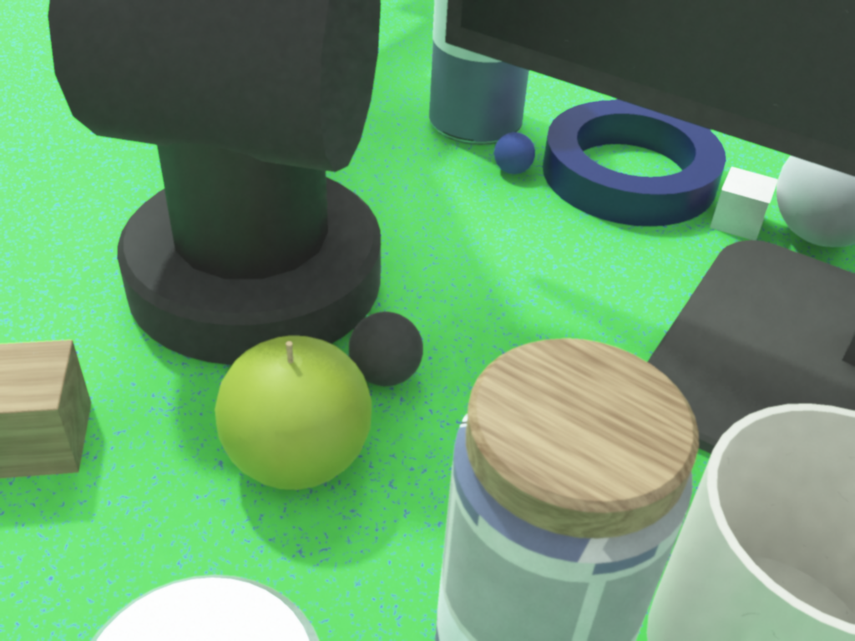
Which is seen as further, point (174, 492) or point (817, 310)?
point (817, 310)

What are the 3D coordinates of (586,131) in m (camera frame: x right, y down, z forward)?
(0.106, -0.126, 0.608)

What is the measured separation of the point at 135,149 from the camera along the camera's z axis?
0.596 m

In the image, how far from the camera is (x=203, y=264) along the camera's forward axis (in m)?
0.450

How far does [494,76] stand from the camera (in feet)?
1.908

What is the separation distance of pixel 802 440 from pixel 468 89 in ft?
1.113

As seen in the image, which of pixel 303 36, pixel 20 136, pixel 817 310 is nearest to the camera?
pixel 303 36

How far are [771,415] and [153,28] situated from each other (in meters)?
0.275

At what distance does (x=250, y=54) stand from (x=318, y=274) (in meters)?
0.129

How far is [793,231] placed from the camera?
54.5 centimetres

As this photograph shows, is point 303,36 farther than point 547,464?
Yes

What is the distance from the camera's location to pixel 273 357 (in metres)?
0.375

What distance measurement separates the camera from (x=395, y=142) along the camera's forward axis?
0.617m

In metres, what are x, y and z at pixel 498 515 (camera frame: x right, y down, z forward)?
(0.019, 0.051, 0.240)

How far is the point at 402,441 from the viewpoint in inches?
16.68

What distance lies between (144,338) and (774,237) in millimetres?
373

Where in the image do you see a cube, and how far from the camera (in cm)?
[743,204], 54.1 cm

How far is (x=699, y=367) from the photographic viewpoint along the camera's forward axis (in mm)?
455
